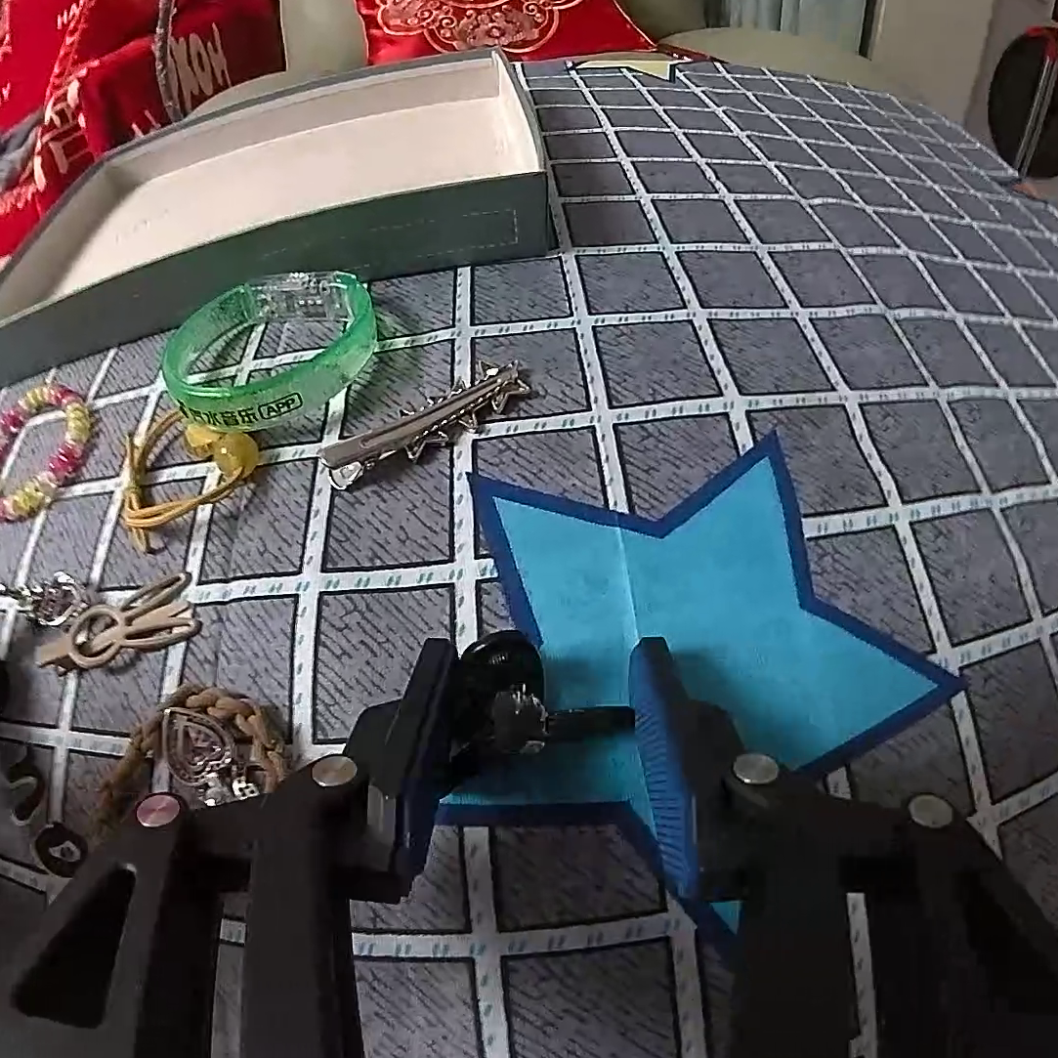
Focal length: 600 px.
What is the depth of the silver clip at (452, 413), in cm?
17.1
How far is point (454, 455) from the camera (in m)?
0.164
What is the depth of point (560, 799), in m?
0.114
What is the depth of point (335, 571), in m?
0.145
